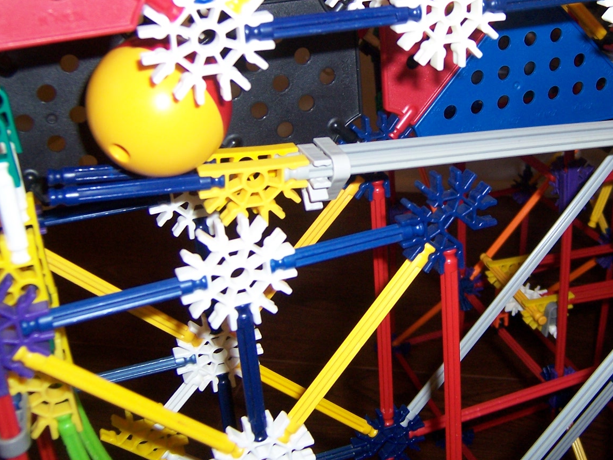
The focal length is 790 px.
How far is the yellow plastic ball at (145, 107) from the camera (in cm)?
25.4
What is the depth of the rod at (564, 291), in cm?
51.2
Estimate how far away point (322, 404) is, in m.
0.357
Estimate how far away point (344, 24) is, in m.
0.229
